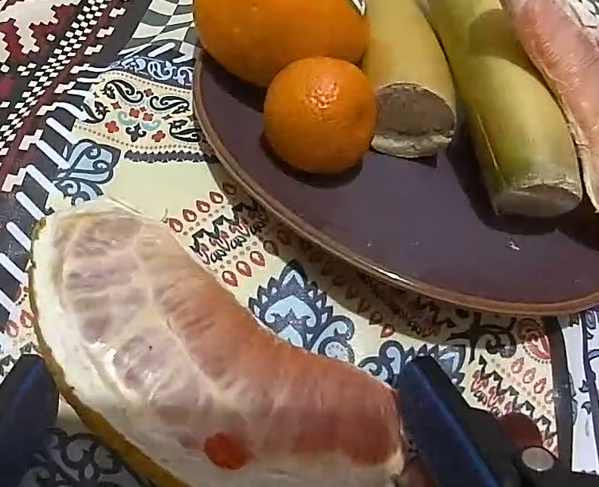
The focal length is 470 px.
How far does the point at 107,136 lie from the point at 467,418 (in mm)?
136

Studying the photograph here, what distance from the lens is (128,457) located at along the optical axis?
90 millimetres

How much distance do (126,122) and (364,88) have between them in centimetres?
8.2

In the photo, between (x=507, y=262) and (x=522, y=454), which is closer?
(x=522, y=454)

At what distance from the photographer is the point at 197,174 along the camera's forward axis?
0.476ft

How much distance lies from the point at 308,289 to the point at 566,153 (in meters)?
0.094

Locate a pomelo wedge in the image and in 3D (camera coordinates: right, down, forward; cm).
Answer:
(197, 375), at (-2.2, 2.9, 9.9)

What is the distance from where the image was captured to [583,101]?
0.438ft

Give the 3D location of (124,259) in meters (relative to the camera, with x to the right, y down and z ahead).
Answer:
(-0.044, 0.004, 0.113)

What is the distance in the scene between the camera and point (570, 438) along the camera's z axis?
12.1cm

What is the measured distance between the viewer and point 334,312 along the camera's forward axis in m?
0.131

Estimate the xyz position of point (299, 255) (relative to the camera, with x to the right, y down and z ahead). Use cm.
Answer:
(0.0, 0.3, 13.7)

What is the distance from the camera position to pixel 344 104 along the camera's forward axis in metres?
0.130

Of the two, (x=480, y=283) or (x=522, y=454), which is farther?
(x=480, y=283)

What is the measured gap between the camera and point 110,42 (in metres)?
0.180

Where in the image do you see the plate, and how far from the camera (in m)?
(417,231), 0.144 m

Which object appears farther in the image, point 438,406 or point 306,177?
point 306,177

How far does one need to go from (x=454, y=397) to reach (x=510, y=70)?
10.9 centimetres

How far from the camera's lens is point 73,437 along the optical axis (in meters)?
0.097
